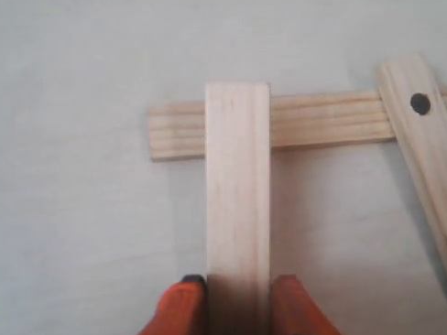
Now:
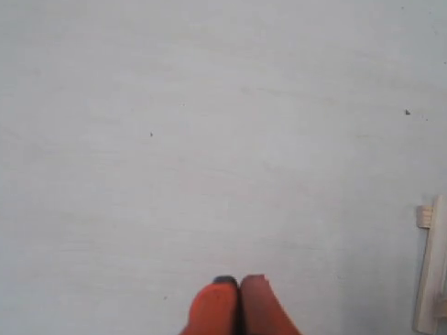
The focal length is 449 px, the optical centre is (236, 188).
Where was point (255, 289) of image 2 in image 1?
on the gripper
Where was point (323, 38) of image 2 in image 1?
out of view
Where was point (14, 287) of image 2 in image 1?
out of view
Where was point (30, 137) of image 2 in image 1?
out of view
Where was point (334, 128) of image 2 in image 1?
out of view
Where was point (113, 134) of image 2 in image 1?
out of view
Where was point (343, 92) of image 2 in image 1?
out of view
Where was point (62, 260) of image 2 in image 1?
out of view
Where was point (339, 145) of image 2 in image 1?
out of view
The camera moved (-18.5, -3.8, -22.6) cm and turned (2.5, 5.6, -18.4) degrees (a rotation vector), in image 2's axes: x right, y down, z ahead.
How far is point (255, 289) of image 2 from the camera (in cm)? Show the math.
Same point in image 1: it moves with the camera, so can't triangulate
Estimated depth ≈ 10.6 cm
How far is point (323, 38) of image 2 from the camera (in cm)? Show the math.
Same point in image 1: out of view, so can't triangulate
Estimated depth ≈ 37.7 cm
